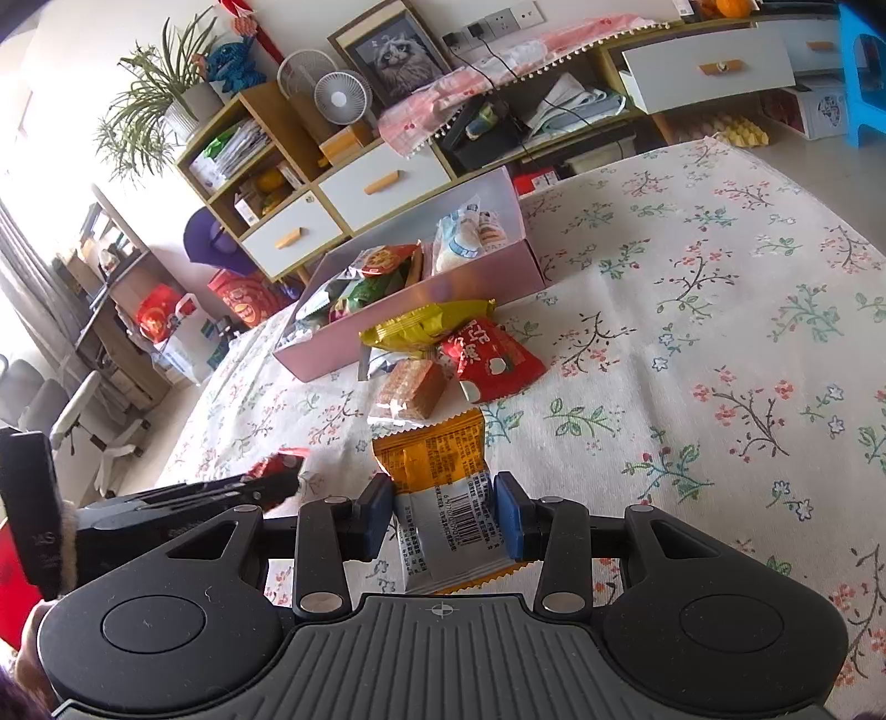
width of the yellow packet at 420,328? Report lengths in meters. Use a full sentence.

For the yellow packet at 420,328, the width is 0.026 meters.

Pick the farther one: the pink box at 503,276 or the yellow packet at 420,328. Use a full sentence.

Seen from the camera, of the pink box at 503,276 and the yellow packet at 420,328 the further one is the pink box.

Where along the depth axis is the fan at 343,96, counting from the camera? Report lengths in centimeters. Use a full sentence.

Measured from the camera, the fan at 343,96 is 99.6 centimeters away.

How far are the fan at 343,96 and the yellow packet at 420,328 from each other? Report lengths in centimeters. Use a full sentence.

The distance separating the fan at 343,96 and the yellow packet at 420,328 is roughly 114.3 centimeters.

